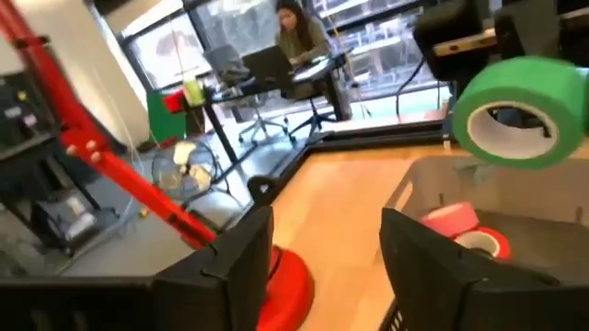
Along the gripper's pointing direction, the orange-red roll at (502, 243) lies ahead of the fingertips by 17 centimeters.
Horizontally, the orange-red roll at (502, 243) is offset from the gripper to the right.
